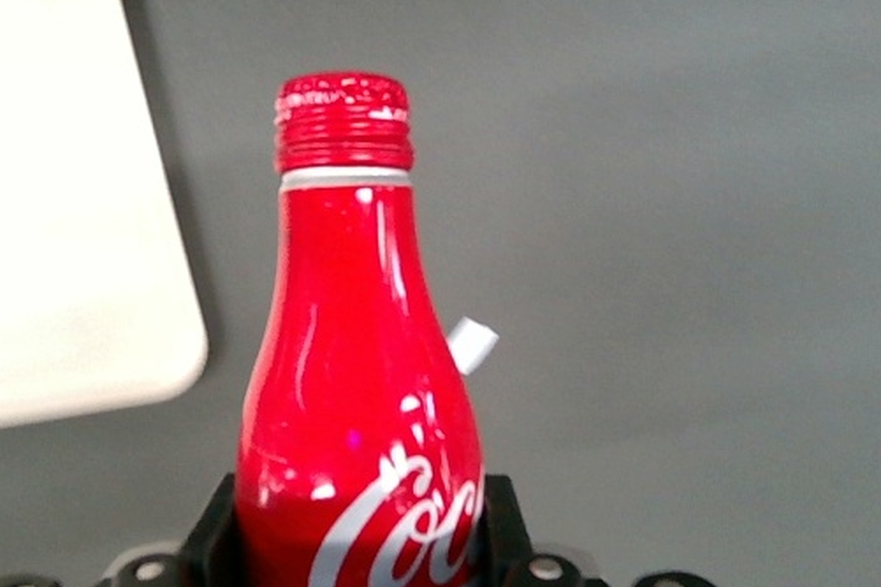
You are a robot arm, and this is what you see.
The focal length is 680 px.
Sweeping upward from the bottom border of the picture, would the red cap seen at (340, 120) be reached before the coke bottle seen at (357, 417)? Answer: no
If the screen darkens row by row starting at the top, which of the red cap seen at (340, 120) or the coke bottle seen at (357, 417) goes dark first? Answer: the red cap
